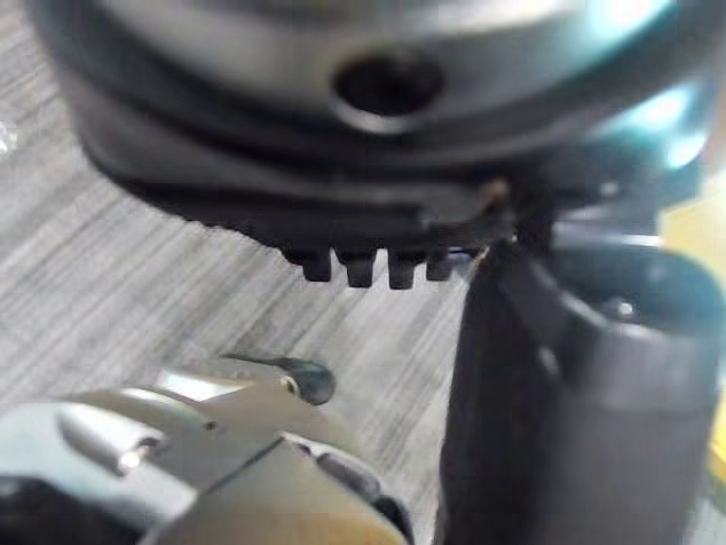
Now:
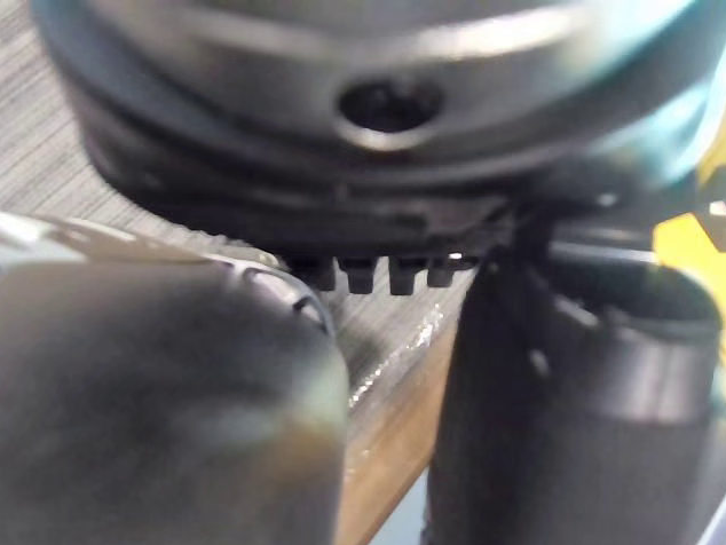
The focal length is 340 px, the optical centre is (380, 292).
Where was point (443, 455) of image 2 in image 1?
on the gripper
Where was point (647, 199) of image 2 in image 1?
moved
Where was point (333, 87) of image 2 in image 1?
moved
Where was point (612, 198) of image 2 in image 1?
moved
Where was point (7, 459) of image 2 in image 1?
out of view
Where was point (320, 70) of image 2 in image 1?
moved
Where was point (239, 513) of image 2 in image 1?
out of view
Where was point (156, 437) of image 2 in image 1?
out of view
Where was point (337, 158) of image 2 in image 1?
moved
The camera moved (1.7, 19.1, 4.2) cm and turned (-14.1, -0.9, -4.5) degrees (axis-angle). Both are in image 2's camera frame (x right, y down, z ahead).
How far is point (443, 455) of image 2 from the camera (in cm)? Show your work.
Match in image 1: it moves with the camera, so can't triangulate
Depth by eye ≈ 5.6 cm
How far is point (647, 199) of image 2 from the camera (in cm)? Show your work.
Match in image 1: it moved, so can't triangulate
Depth by eye ≈ 4.9 cm
